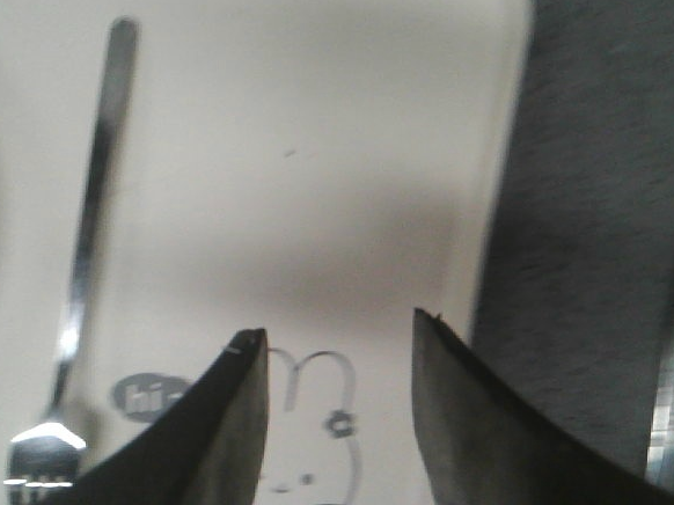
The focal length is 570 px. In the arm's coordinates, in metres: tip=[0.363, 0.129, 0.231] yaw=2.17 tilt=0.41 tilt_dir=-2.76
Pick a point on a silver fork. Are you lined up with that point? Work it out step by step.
Silver fork: at (44, 452)
Where the gripper would land: (320, 308)
Error right in the picture ~ -0.094 m
Error up in the picture ~ -0.042 m
Picture right, in the arm's axes = (cos(yaw), sin(yaw)) = (cos(2.17), sin(2.17)) = (-0.564, 0.826)
Picture up, in the arm's axes = (-sin(yaw), cos(yaw)) = (-0.826, -0.564)
Move = error right * picture right + error up * picture up = -0.094 * (-0.564, 0.826) + (-0.042) * (-0.826, -0.564) = (0.088, -0.054) m
Goal = tip + move = (0.363, 0.129) + (0.088, -0.054) = (0.451, 0.075) m
Distance to move = sqrt(0.088**2 + (-0.054)**2) = 0.103 m
Lined up (within 0.02 m)? 0.103 >= 0.02, so no
